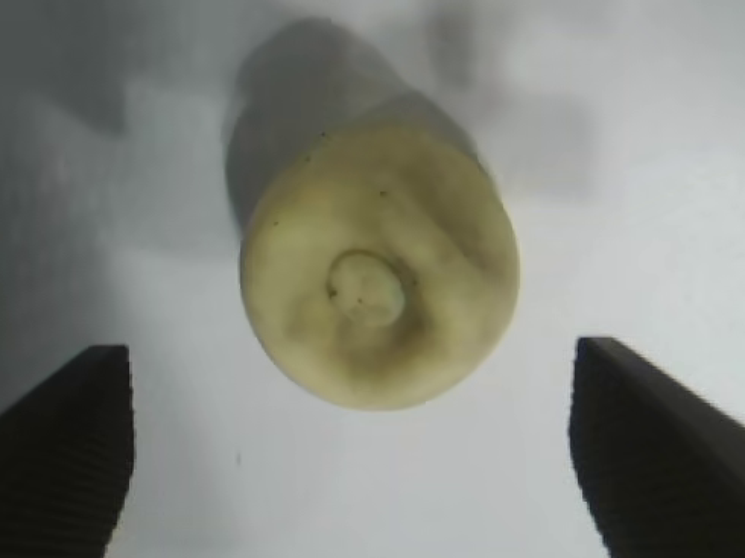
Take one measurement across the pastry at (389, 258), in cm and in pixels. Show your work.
Actual span: about 6.1 cm
Opposite edges: (280, 368), (482, 166)
Span in pixels = sqrt((482 - 280)^2 + (368 - 166)^2) = 286 px
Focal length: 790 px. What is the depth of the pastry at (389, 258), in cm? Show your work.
Distance = focal length * actual span / span in pixels = 790 * 6.1 / 286 = 16.8 cm
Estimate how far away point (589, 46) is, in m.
0.16
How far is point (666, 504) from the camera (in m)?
0.09
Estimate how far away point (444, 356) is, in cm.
16.2
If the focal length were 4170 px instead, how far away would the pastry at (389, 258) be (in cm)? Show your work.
Distance = focal length * actual span / span in pixels = 4170 * 6.1 / 286 = 88.9 cm
